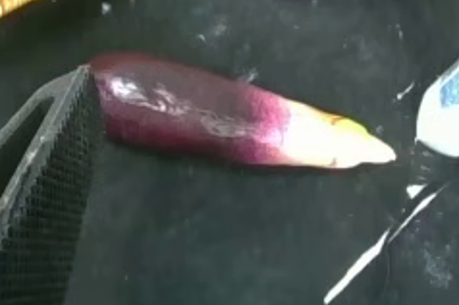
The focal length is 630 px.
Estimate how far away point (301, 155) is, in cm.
32.0
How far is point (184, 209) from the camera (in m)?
0.317
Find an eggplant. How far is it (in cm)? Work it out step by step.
Pixel: (178, 110)
Edge pixels: (229, 159), (248, 86)
Span in the image = sqrt((248 - 229)**2 + (159 - 86)**2) = 75 px
True span ~ 3.8 cm
Distance = focal length * true span / span in the image = 630 * 3.8 / 75 = 31.9 cm
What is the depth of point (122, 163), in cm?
32.0
